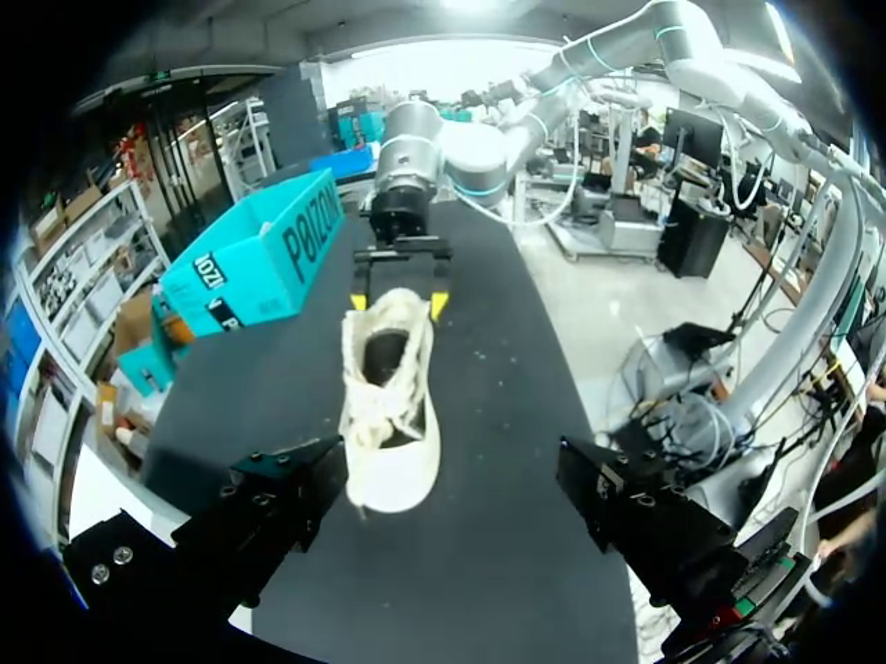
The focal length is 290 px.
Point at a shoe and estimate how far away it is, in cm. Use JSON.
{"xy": [389, 401], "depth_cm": 23.3}
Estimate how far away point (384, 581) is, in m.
0.188
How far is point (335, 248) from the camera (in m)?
0.597
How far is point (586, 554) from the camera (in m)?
0.190
